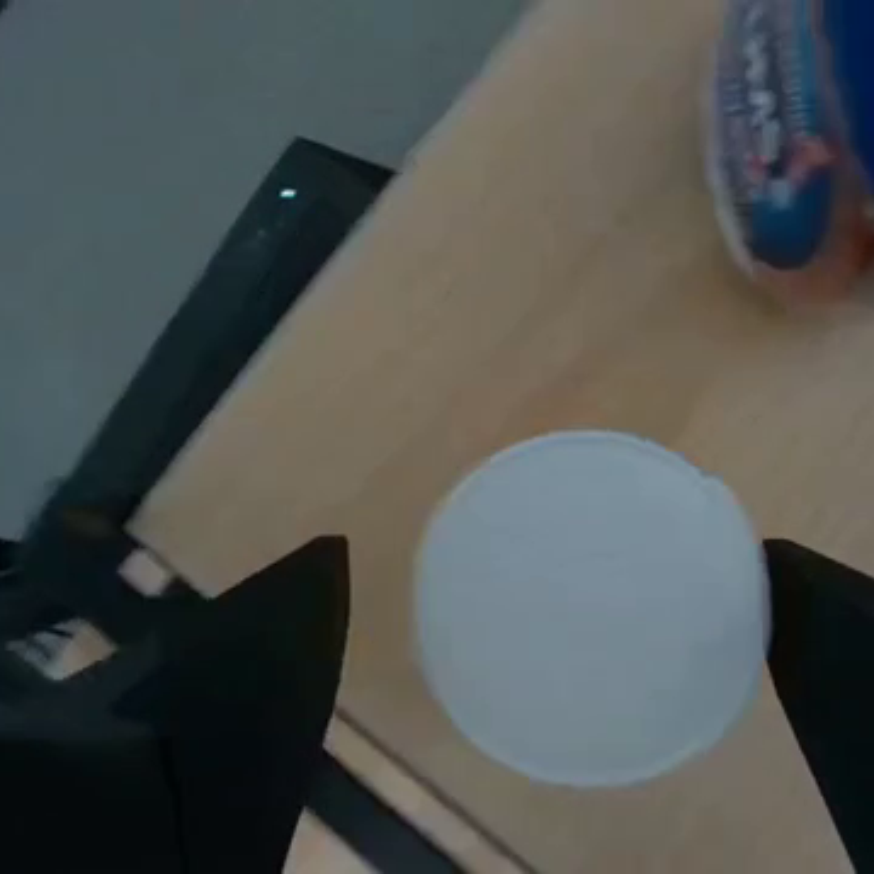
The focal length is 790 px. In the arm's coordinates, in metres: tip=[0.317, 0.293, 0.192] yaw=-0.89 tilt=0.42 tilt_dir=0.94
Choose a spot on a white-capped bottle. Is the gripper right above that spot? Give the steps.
White-capped bottle: at (591, 605)
Spot straight below the gripper: (568, 582)
Offset right in the image ≈ 0.003 m
Offset up in the image ≈ -0.001 m
Image right, in the arm's axes = (cos(yaw), sin(yaw)) = (cos(-0.89), sin(-0.89)) = (0.629, -0.777)
Image up, in the arm's axes = (-sin(yaw), cos(yaw)) = (0.777, 0.629)
Move = offset right × image right + offset up × image up = 0.003 × (0.629, -0.777) + (-0.001) × (0.777, 0.629) = (0.001, -0.003) m
Target = tip + move = (0.317, 0.293) + (0.001, -0.003) = (0.318, 0.290) m
Distance to move = √(0.001² + (-0.003)²) = 0.003 m
Lined up (within 0.02 m)? 0.003 < 0.02, so yes
